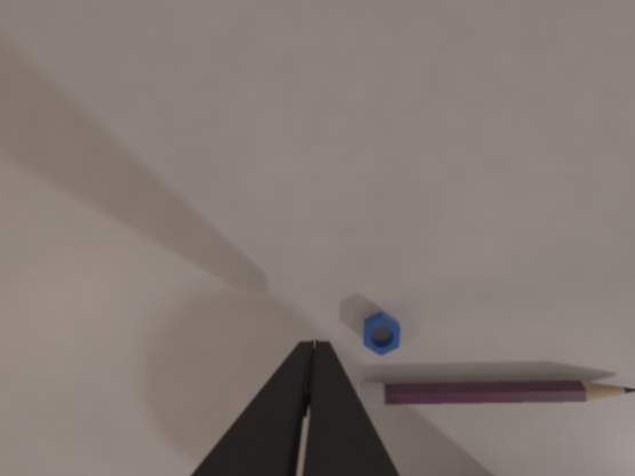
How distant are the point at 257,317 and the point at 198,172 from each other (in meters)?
0.072

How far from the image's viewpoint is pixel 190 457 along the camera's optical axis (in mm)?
180

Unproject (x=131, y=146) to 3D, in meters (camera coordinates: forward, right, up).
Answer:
(0.164, -0.084, 0.041)

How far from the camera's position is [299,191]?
0.159 metres

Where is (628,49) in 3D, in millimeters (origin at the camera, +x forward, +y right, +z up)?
(141, 127, 77)

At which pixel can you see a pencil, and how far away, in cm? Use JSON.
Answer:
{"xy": [485, 392], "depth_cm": 15.3}

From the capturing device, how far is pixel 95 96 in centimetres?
16.2

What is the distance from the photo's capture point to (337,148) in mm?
156

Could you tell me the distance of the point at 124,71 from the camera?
16.0cm

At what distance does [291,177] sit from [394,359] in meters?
0.098

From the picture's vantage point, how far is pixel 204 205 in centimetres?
16.4

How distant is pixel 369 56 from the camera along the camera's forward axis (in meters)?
0.150

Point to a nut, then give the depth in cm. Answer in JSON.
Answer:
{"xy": [384, 343], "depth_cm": 16.0}

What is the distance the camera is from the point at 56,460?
0.187m

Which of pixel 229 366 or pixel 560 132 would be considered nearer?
pixel 560 132

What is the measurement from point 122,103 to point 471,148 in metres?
0.156

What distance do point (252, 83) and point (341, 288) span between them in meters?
0.099
